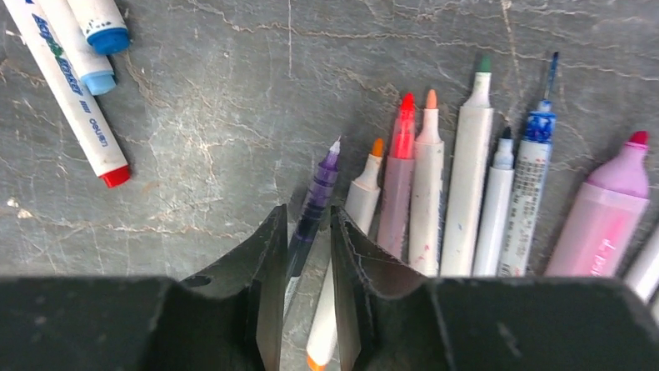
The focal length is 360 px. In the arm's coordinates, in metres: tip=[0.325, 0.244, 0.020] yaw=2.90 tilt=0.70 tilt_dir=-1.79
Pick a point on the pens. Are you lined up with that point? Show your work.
Pens: at (470, 179)
Going straight down, the gripper lands at: (308, 212)
Error right in the picture ≈ 0.066 m
Error up in the picture ≈ 0.014 m
Picture right, in the arm's axes = (cos(yaw), sin(yaw)) = (cos(2.90), sin(2.90)) = (-0.971, 0.239)
Picture up, in the arm's axes = (-sin(yaw), cos(yaw)) = (-0.239, -0.971)
Move = error right * picture right + error up * picture up = 0.066 * (-0.971, 0.239) + 0.014 * (-0.239, -0.971) = (-0.067, 0.002) m
Goal = tip + move = (0.325, 0.244) + (-0.067, 0.002) = (0.258, 0.246) m
Distance to move = sqrt((-0.067)^2 + 0.002^2) = 0.067 m
Lined up (within 0.02 m)? 0.067 >= 0.02, so no
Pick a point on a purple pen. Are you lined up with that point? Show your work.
Purple pen: at (318, 196)
Going straight down, the gripper lands at: (308, 212)
Error right in the picture ≈ 0.004 m
Error up in the picture ≈ 0.007 m
Picture right, in the arm's axes = (cos(yaw), sin(yaw)) = (cos(2.90), sin(2.90)) = (-0.971, 0.239)
Picture up, in the arm's axes = (-sin(yaw), cos(yaw)) = (-0.239, -0.971)
Move = error right * picture right + error up * picture up = 0.004 * (-0.971, 0.239) + 0.007 * (-0.239, -0.971) = (-0.006, -0.006) m
Goal = tip + move = (0.325, 0.244) + (-0.006, -0.006) = (0.319, 0.238) m
Distance to move = sqrt((-0.006)^2 + (-0.006)^2) = 0.008 m
Lined up (within 0.02 m)? 0.008 < 0.02, so yes
